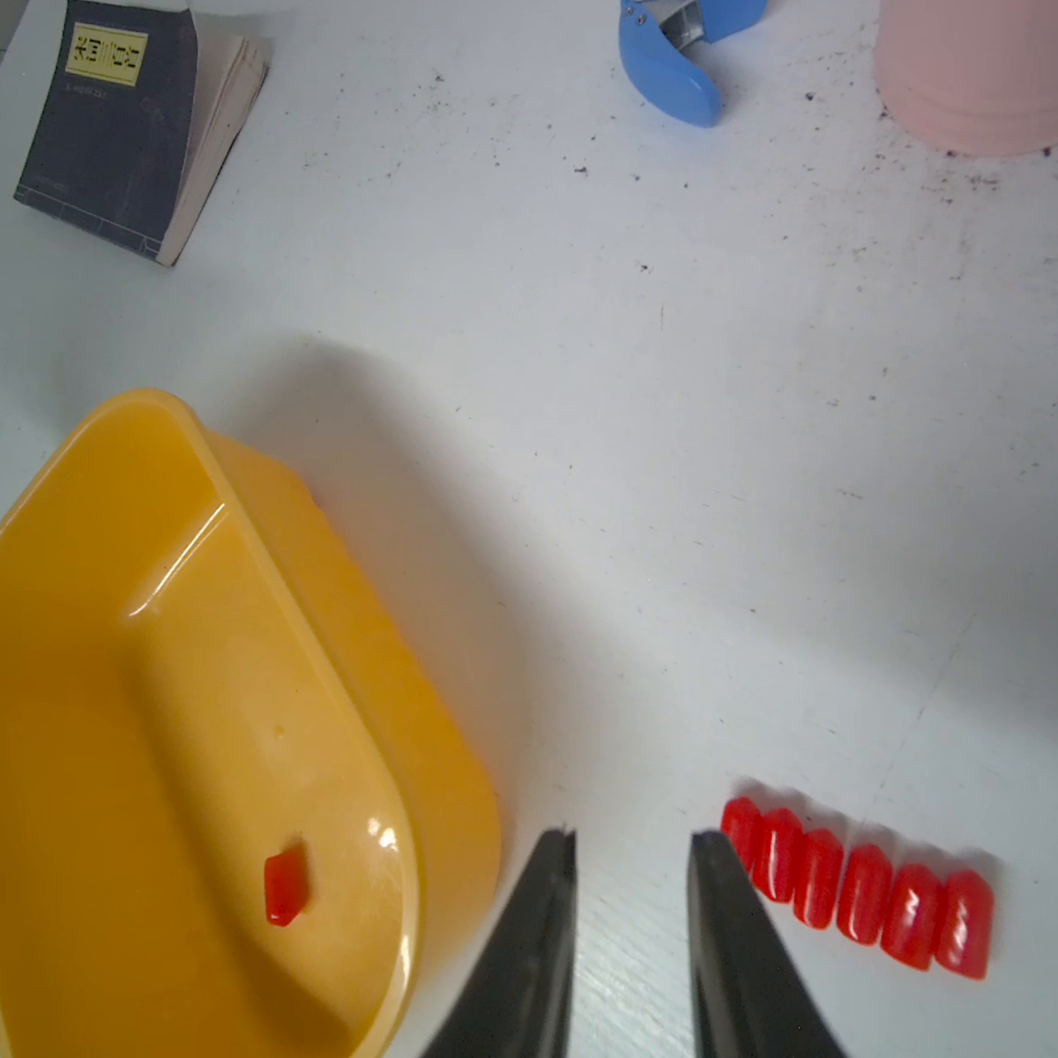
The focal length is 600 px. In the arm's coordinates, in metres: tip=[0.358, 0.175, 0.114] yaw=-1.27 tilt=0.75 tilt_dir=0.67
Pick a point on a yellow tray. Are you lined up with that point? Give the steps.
Yellow tray: pixel (182, 703)
Going straight down, the gripper lands at: (725, 769)
Offset right in the image ≈ -0.250 m
Offset up in the image ≈ 0.015 m
Image right, in the arm's axes = (cos(yaw), sin(yaw)) = (cos(-1.27), sin(-1.27)) = (0.296, -0.955)
Image up, in the arm's axes = (-sin(yaw), cos(yaw)) = (0.955, 0.296)
Move = offset right · image right + offset up · image up = -0.250 · (0.296, -0.955) + 0.015 · (0.955, 0.296) = (-0.060, 0.243) m
New position = tip + move = (0.358, 0.175) + (-0.060, 0.243) = (0.298, 0.418) m
Distance to move = √((-0.060)² + 0.243²) = 0.250 m
Lined up (within 0.02 m)? 0.250 ≥ 0.02, so no
